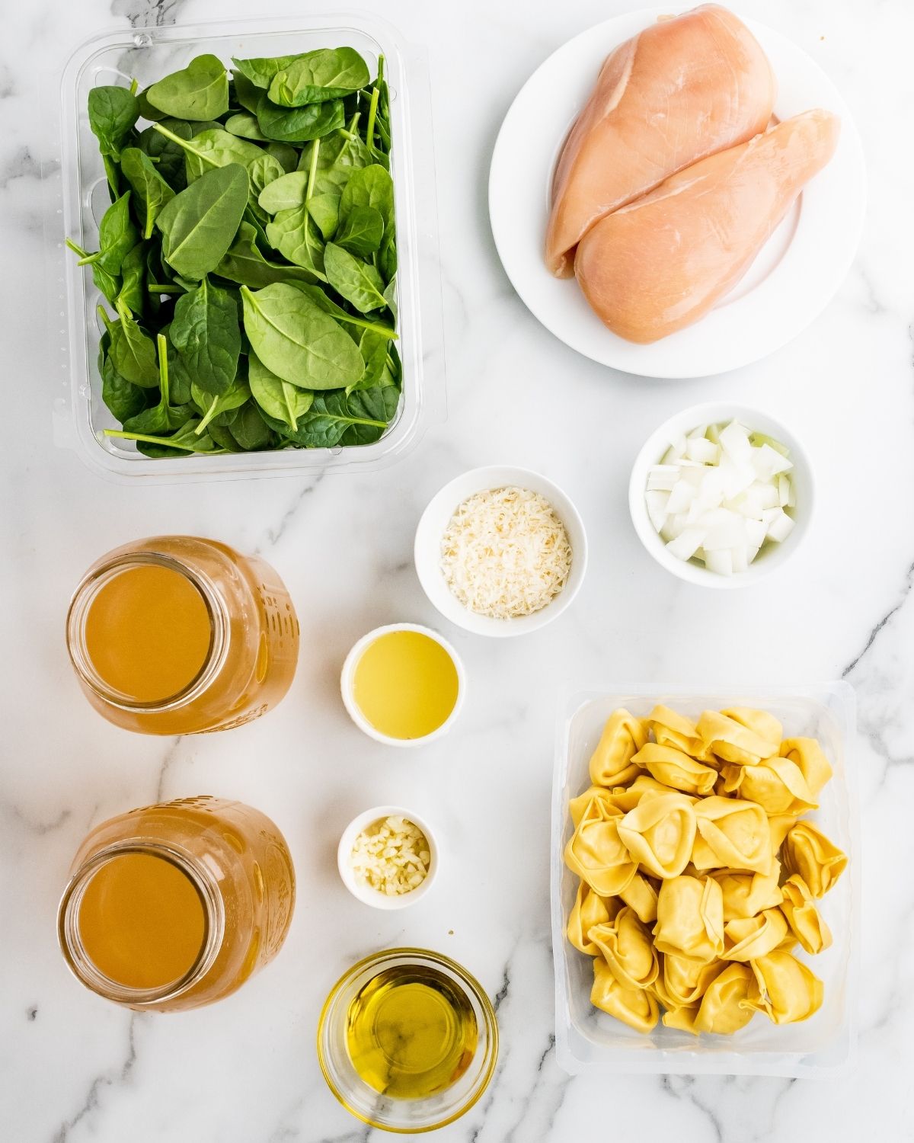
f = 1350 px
Q: Compute the norm of the vector from the plastic tortellini package located at 701,870 to the raw chicken breast located at 698,230. (Unit: mm) Digits only.
A: 321
Q: How long is the raw chicken breast located at 698,230, measured along its longest visible side in mm? Digits only.
A: 156
Q: Please work out how wide the white round plate is. (Unit: mm) Digits only.
A: 198
